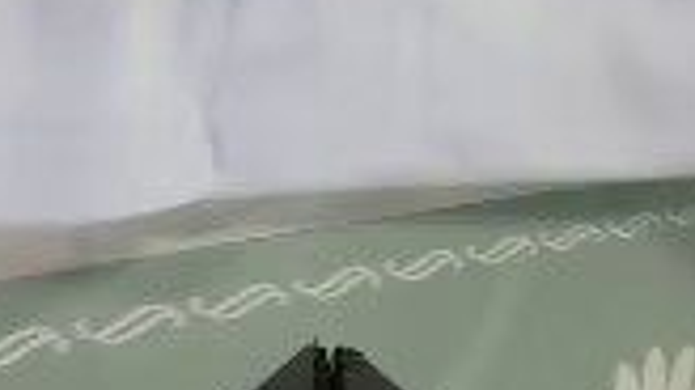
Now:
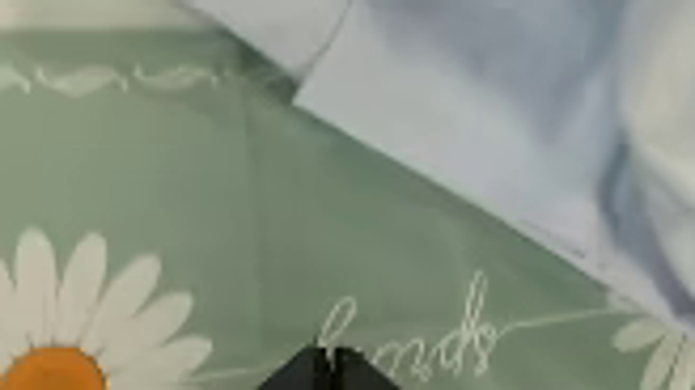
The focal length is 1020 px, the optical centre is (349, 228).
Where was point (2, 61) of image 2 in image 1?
out of view
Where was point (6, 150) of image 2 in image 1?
out of view
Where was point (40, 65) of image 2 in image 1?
out of view
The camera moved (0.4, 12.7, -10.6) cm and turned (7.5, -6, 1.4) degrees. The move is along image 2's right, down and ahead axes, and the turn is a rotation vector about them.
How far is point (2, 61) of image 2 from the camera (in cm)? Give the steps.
Match in image 1: out of view, so can't triangulate
Depth ~ 35.1 cm
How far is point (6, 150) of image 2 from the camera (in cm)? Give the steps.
Match in image 1: out of view, so can't triangulate
Depth ~ 35.0 cm
